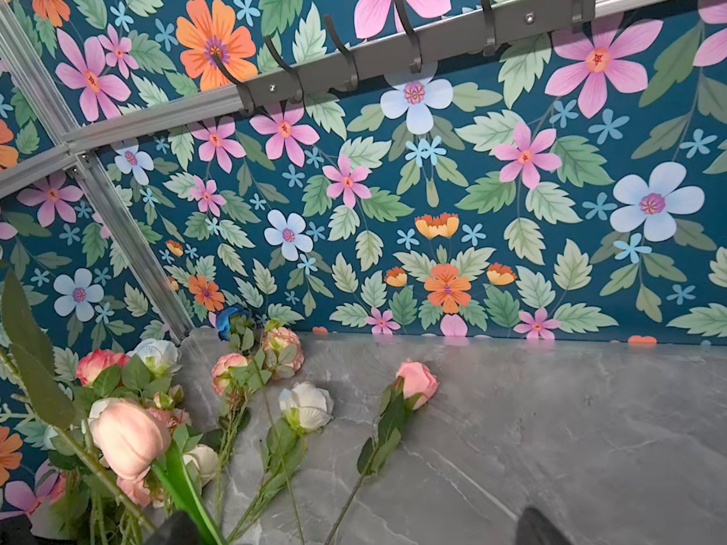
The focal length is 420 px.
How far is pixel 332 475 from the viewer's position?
20.39 inches

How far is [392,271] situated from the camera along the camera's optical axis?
0.648 m

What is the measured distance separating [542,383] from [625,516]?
166 millimetres

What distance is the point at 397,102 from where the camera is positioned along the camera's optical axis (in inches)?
20.16

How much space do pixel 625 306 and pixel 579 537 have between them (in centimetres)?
27.5

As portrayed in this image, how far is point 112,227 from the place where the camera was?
77.8 cm

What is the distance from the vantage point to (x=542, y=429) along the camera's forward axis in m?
0.501

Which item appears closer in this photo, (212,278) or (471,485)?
(471,485)

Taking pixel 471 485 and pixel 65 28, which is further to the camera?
pixel 65 28

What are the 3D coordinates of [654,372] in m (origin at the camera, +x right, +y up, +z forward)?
(0.350, -0.114, 0.525)

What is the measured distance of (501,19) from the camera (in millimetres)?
399

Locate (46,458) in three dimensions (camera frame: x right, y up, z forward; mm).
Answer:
(-538, -294, 674)

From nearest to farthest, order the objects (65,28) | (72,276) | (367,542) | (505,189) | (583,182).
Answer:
(367,542) < (583,182) < (505,189) < (65,28) < (72,276)

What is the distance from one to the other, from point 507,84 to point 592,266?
0.767 ft

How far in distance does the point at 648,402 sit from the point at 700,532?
13.7 centimetres

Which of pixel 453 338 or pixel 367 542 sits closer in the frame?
pixel 367 542

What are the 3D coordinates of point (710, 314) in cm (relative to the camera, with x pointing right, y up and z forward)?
(40.7, -4.8, 51.7)

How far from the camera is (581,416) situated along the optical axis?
502 millimetres

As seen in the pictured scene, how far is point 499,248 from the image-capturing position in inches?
22.35

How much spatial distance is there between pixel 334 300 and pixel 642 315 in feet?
1.430

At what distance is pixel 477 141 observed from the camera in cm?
50.5

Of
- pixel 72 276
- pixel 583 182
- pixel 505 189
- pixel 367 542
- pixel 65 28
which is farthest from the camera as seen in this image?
pixel 72 276

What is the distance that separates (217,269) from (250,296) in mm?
78
